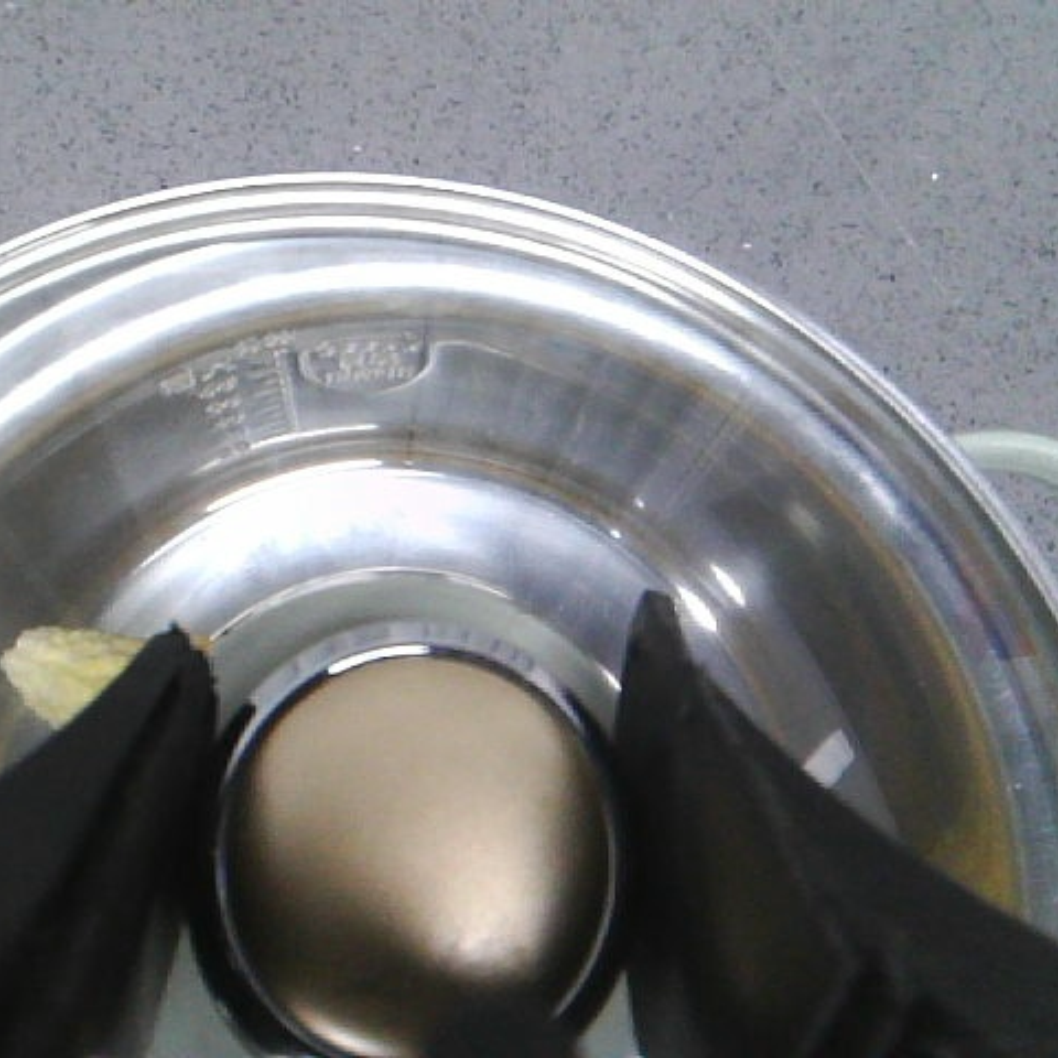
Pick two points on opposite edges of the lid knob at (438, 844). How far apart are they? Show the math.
Actual size ~ 3.8 cm
Edge pixels: (223, 914), (609, 790)
Size in pixels = sqrt((609 - 223)**2 + (914 - 790)**2) = 405 px
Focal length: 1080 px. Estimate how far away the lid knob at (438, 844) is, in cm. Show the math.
Distance from the camera = focal length * actual size / size in pixels = 1080 * 3.8 / 405 = 10.1 cm
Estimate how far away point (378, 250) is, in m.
0.20
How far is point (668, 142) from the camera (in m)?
0.37
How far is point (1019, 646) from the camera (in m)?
0.19
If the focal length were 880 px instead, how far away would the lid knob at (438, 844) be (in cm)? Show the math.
Distance from the camera = focal length * actual size / size in pixels = 880 * 3.8 / 405 = 8.3 cm
